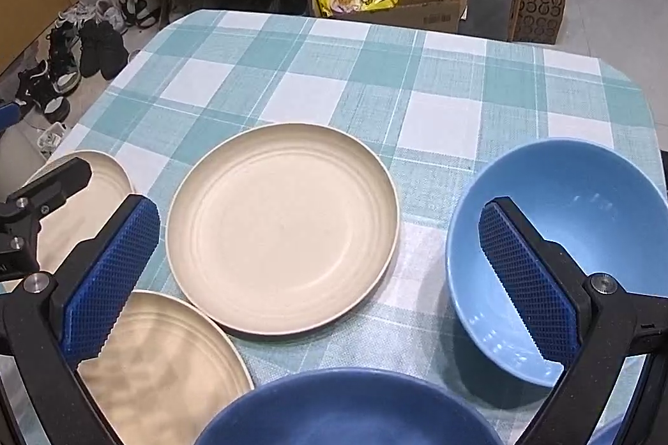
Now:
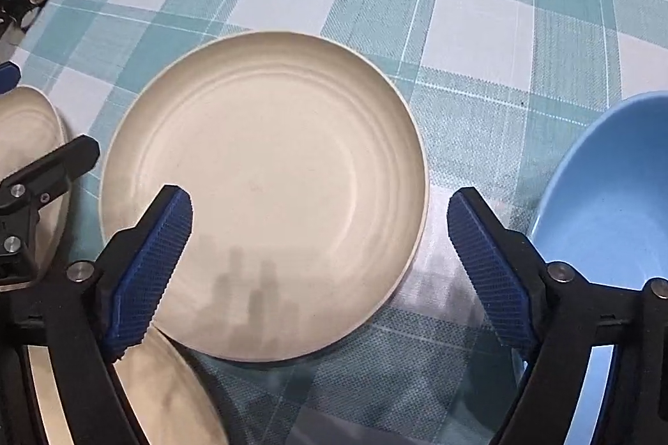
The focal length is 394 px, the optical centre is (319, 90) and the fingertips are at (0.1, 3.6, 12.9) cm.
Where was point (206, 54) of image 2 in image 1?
[243, 139]
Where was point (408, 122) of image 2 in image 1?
[388, 183]
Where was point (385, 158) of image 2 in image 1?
[372, 205]
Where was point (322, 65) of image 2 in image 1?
[327, 146]
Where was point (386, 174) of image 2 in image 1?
[372, 216]
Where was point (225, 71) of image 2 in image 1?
[257, 151]
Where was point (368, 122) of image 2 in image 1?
[360, 183]
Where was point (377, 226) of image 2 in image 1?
[365, 249]
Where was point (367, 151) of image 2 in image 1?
[359, 201]
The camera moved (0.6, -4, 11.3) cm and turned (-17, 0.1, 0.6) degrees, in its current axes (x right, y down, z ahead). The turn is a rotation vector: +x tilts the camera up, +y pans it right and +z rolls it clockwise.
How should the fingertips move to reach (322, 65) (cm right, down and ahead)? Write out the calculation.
Match in image 1: (327, 146)
Lens distortion: small
With the camera's turn undone = (327, 146) rotated by (17, -0.1, -0.6) degrees = (326, 28)
Parallax in y = 28 − 65 = -37 px
Pixels from centre = 28 − 90 = -62 px
Depth = (focal length × move down − pixels from centre × move ahead) / parallax = (394 × (-4) − (-62) × 11.3) / (-37) = (-1576 − (-700.6)) / (-37) = -875.4 / (-37) = 23.7 cm
Right of the camera = (x − centre x) × depth / focal length = (322 − 319) × 23.7 / 394 = 0.2 cm
Down from the camera = (y − centre y) × depth / focal length = (65 − 90) × 23.7 / 394 = -1.5 cm
From the fingertips = (right, down, depth) − fingertips = (0.2, -1.5, 23.7) − (0.1, 3.6, 12.9) = (0.1, -5.1, 10.8) cm
Would the fingertips close on that exact spot? no
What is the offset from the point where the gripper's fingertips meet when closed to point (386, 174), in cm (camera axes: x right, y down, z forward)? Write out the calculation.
Match in image 1: (372, 216)
Lens distortion: small
With the camera's turn undone = (372, 216) rotated by (17, -0.1, -0.6) degrees = (369, 95)
Parallax in y = 95 − 174 = -79 px
Pixels from centre = 95 − 90 = 5 px
Depth = (focal length × move down − pixels from centre × move ahead) / parallax = (394 × (-4) − 5 × 11.3) / (-79) = (-1576 − 56.5) / (-79) = -1632.5 / (-79) = 20.7 cm
Right of the camera = (x − centre x) × depth / focal length = (386 − 319) × 20.7 / 394 = 3.5 cm
Down from the camera = (y − centre y) × depth / focal length = (174 − 90) × 20.7 / 394 = 4.4 cm
From the fingertips = (right, down, depth) − fingertips = (3.5, 4.4, 20.7) − (0.1, 3.6, 12.9) = (3.4, 0.8, 7.8) cm
Would the fingertips close on that exact spot? no
